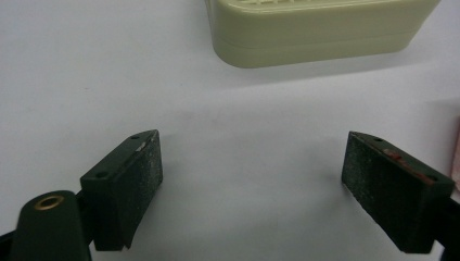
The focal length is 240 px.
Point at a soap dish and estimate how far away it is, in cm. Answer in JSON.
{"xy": [319, 33], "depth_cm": 11.9}
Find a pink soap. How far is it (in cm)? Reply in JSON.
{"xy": [458, 151], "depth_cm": 10.8}
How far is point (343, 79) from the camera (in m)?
0.13
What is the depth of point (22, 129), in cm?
11.4
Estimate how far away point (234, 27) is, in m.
0.11
